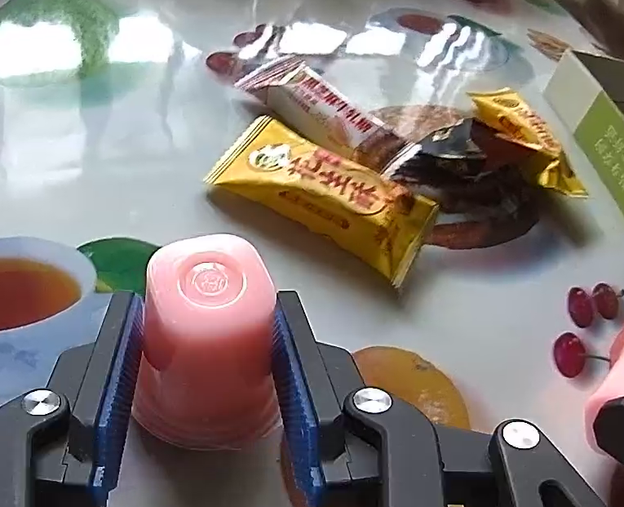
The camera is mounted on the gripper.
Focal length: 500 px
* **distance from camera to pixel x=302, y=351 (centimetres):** 9.8
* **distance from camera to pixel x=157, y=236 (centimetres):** 15.8
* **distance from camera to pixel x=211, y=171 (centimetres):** 17.9
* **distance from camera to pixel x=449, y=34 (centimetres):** 30.0
